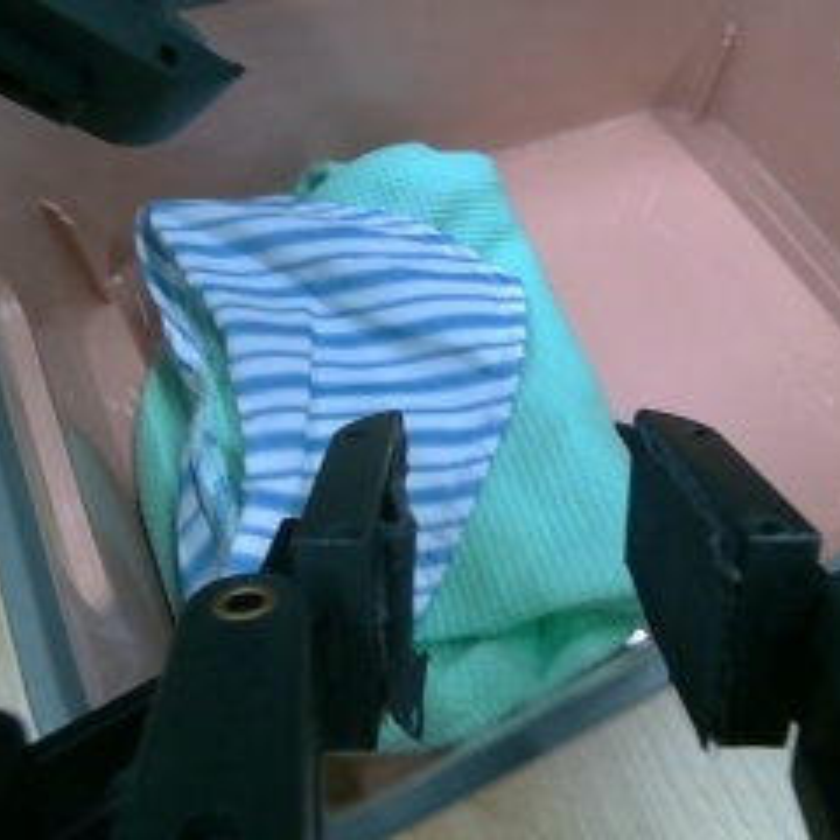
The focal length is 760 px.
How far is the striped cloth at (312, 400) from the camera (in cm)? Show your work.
Actual size ≈ 8.1 cm
Opposite edges: (195, 392), (509, 415)
Size in pixels = sqrt((509 - 195)^2 + (415 - 392)^2) = 315 px
Depth = focal length * actual size / size in pixels = 760 * 8.1 / 315 = 19.5 cm
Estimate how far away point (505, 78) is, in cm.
25.6
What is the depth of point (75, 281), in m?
0.226
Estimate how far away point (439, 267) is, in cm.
21.1
